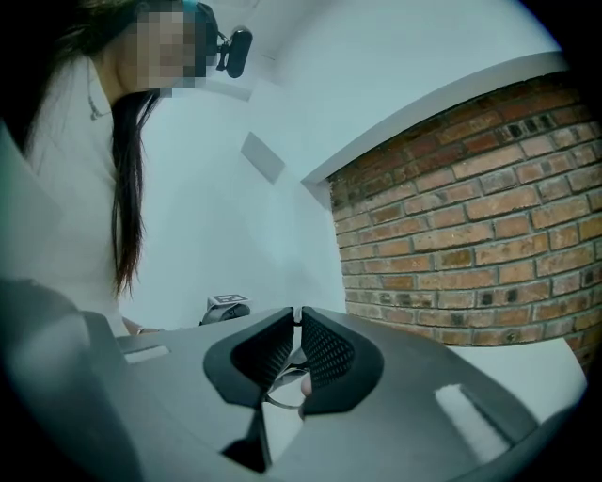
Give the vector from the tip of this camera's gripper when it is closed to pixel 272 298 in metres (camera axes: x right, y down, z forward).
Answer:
(-0.097, 0.163, 0.375)

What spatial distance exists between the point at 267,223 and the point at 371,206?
40.2 centimetres

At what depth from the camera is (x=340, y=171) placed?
0.60m

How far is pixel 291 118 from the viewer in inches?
23.19

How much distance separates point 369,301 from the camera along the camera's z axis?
49.5cm

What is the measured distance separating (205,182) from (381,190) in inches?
26.13

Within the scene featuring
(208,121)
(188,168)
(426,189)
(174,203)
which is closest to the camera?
(426,189)

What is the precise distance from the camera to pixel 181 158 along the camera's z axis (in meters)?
0.43

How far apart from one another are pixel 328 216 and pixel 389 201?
0.901 feet

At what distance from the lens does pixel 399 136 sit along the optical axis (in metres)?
0.38

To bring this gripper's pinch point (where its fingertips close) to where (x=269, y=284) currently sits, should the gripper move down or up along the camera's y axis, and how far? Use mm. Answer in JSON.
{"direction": "down", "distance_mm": 113}

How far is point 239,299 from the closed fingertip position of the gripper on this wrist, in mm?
152

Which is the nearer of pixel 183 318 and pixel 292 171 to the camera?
pixel 183 318

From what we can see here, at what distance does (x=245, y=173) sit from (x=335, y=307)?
0.69m

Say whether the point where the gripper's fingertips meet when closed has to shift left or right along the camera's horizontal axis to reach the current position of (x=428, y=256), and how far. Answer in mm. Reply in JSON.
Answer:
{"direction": "right", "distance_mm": 386}

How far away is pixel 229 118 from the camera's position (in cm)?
56.2

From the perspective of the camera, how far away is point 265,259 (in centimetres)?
50.8

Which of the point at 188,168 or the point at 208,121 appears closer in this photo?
the point at 188,168

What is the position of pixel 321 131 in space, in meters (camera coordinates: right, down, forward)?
(0.077, -0.414, 0.466)

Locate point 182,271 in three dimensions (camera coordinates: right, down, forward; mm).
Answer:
(-387, 107, 379)

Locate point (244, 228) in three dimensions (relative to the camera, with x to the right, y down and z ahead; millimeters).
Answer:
(-210, -39, 500)

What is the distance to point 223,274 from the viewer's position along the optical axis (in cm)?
43.5

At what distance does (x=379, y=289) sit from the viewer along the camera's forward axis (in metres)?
0.46

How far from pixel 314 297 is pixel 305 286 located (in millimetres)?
63

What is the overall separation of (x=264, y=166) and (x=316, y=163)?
9.39 inches

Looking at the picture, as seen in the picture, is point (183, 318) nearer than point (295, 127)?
Yes

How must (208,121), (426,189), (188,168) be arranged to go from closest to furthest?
(426,189), (188,168), (208,121)
